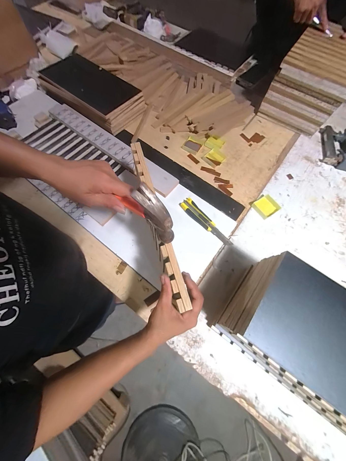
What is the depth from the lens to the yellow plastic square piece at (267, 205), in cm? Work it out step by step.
Edge pixels: (258, 198), (273, 214)
Real size across the line of sight: about 7.2 cm
Apparent size = sqrt((273 - 258)^2 + (214 - 198)^2) = 22 px
Focal length: about 170 px
Distance from the camera = focal length * real size / apparent size = 170 * 7.2 / 22 = 55.6 cm
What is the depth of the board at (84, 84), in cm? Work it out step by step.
Edge pixels: (39, 71), (140, 92)
Real size across the line of sight: about 37.6 cm
Apparent size = sqrt((140 - 39)^2 + (92 - 71)^2) = 103 px
Distance from the camera = focal length * real size / apparent size = 170 * 37.6 / 103 = 62.1 cm
